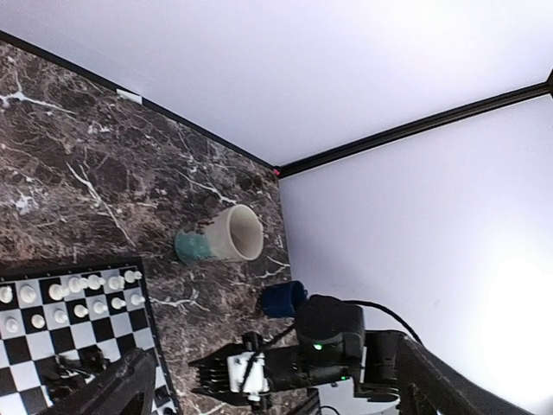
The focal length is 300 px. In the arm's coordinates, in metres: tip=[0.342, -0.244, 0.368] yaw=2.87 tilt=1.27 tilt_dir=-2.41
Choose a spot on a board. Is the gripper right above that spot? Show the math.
Board: at (29, 350)
Going straight down, the gripper lands at: (24, 331)
Offset right in the picture ≈ 0.011 m
Offset up in the picture ≈ -0.022 m
Picture right, in the arm's axes = (cos(yaw), sin(yaw)) = (cos(2.87), sin(2.87)) = (-0.963, 0.268)
Picture up, in the arm's axes = (-sin(yaw), cos(yaw)) = (-0.268, -0.963)
Move = offset right × picture right + offset up × picture up = 0.011 × (-0.963, 0.268) + (-0.022) × (-0.268, -0.963) = (-0.005, 0.024) m
New position = tip + move = (0.342, -0.244) + (-0.005, 0.024) = (0.337, -0.220) m
Length of the move = √((-0.005)² + 0.024²) = 0.025 m
Lined up (within 0.02 m)? 0.025 ≥ 0.02, so no
